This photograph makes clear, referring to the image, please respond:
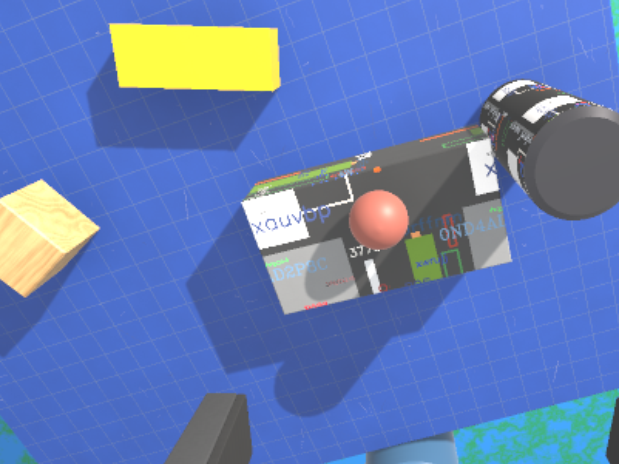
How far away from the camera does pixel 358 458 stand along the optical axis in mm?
1486

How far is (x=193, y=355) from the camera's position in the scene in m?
0.457

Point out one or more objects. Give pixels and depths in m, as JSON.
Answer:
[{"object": "cube", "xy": [30, 236], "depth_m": 0.379}, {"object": "can", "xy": [561, 148], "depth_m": 0.235}, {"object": "block", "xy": [196, 57], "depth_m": 0.347}, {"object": "box", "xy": [434, 201], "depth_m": 0.335}, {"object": "ball", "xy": [378, 219], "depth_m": 0.308}]

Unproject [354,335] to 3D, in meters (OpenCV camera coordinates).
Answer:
(0.036, 0.083, 0.434)

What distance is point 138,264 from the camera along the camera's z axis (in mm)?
433

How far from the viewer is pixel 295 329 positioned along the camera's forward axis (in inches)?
17.24

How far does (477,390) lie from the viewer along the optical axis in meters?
0.439

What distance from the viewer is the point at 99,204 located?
42.0 cm

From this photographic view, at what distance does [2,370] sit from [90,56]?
0.899 feet

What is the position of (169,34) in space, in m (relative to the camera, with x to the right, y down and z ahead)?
(-0.080, -0.115, 0.345)

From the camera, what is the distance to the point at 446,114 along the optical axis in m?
0.366

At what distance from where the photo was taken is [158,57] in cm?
35.0
